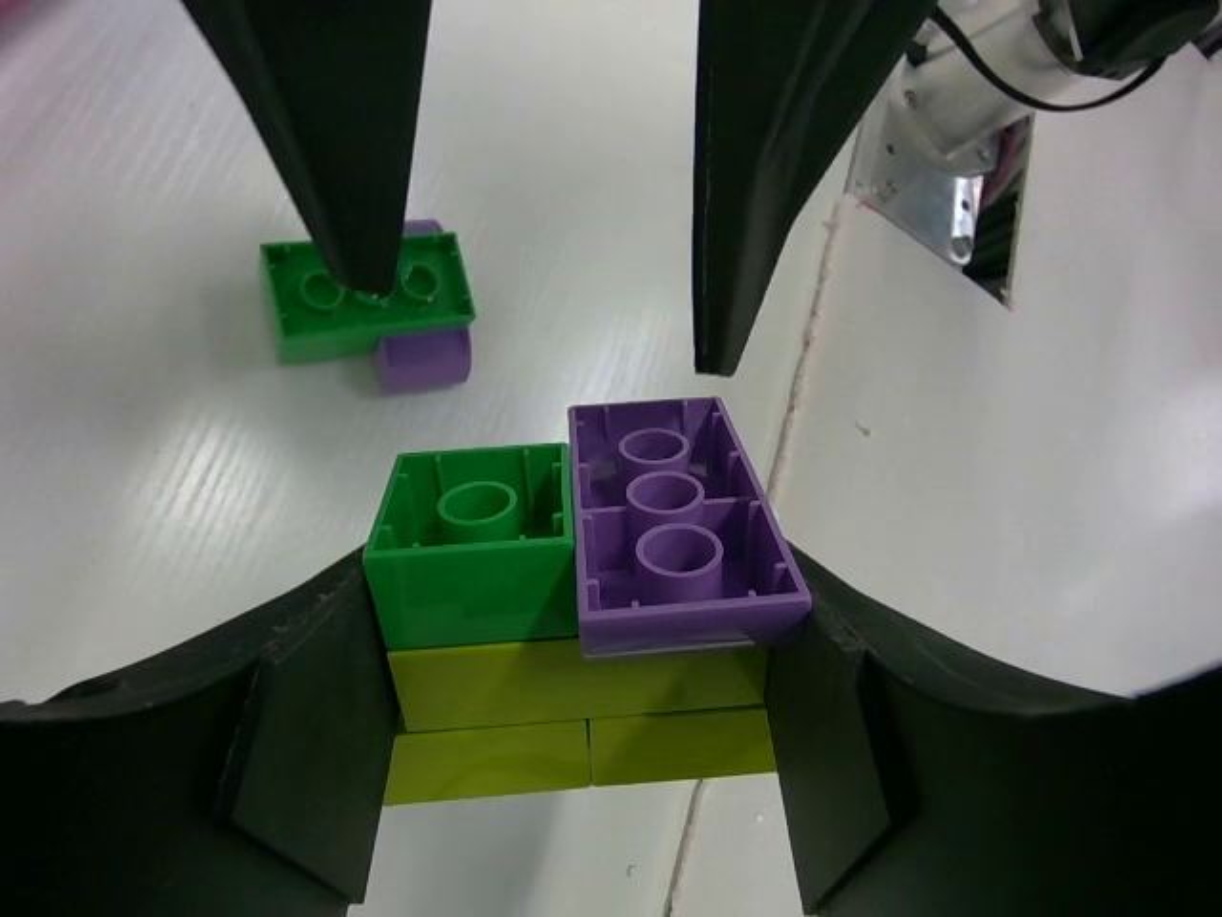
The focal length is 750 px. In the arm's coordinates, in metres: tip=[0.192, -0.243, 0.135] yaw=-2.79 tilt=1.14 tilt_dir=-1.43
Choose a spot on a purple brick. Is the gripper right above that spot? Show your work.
Purple brick: at (684, 562)
Where the gripper would land: (584, 552)
Offset right in the image ≈ 0.005 m
Offset up in the image ≈ -0.005 m
Image right, in the arm's axes = (cos(yaw), sin(yaw)) = (cos(-2.79), sin(-2.79)) = (-0.939, -0.344)
Image up, in the arm's axes = (-sin(yaw), cos(yaw)) = (0.344, -0.939)
Move = offset right · image right + offset up · image up = 0.005 · (-0.939, -0.344) + (-0.005) · (0.344, -0.939) = (-0.006, 0.003) m
Goal = tip + move = (0.192, -0.243) + (-0.006, 0.003) = (0.186, -0.240) m
Distance to move = √((-0.006)² + 0.003²) = 0.007 m
Lined up (within 0.02 m)? 0.007 < 0.02, so yes
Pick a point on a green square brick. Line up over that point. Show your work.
Green square brick: at (468, 553)
Where the gripper would land: (584, 552)
Offset right in the image ≈ -0.029 m
Offset up in the image ≈ -0.003 m
Image right, in the arm's axes = (cos(yaw), sin(yaw)) = (cos(-2.79), sin(-2.79)) = (-0.939, -0.344)
Image up, in the arm's axes = (-sin(yaw), cos(yaw)) = (0.344, -0.939)
Move = offset right · image right + offset up · image up = -0.029 · (-0.939, -0.344) + (-0.003) · (0.344, -0.939) = (0.026, 0.013) m
Goal = tip + move = (0.192, -0.243) + (0.026, 0.013) = (0.218, -0.230) m
Distance to move = √(0.026² + 0.013²) = 0.029 m
Lined up before moving (within 0.02 m)? 0.029 ≥ 0.02, so no
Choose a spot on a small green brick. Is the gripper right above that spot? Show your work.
Small green brick: at (711, 744)
Where the gripper would land: (584, 552)
Offset right in the image ≈ 0.020 m
Offset up in the image ≈ -0.036 m
Image right, in the arm's axes = (cos(yaw), sin(yaw)) = (cos(-2.79), sin(-2.79)) = (-0.939, -0.344)
Image up, in the arm's axes = (-sin(yaw), cos(yaw)) = (0.344, -0.939)
Move = offset right · image right + offset up · image up = 0.020 · (-0.939, -0.344) + (-0.036) · (0.344, -0.939) = (-0.031, 0.027) m
Goal = tip + move = (0.192, -0.243) + (-0.031, 0.027) = (0.161, -0.216) m
Distance to move = √((-0.031)² + 0.027²) = 0.041 m
Lined up (within 0.02 m)? 0.041 ≥ 0.02, so no
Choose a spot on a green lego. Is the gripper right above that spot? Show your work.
Green lego: at (325, 319)
Where the gripper would land: (584, 552)
Offset right in the image ≈ -0.048 m
Offset up in the image ≈ 0.082 m
Image right, in the arm's axes = (cos(yaw), sin(yaw)) = (cos(-2.79), sin(-2.79)) = (-0.939, -0.344)
Image up, in the arm's axes = (-sin(yaw), cos(yaw)) = (0.344, -0.939)
Move = offset right · image right + offset up · image up = -0.048 · (-0.939, -0.344) + 0.082 · (0.344, -0.939) = (0.073, -0.060) m
Goal = tip + move = (0.192, -0.243) + (0.073, -0.060) = (0.265, -0.303) m
Distance to move = √(0.073² + (-0.060)²) = 0.094 m
Lined up (within 0.02 m)? 0.094 ≥ 0.02, so no
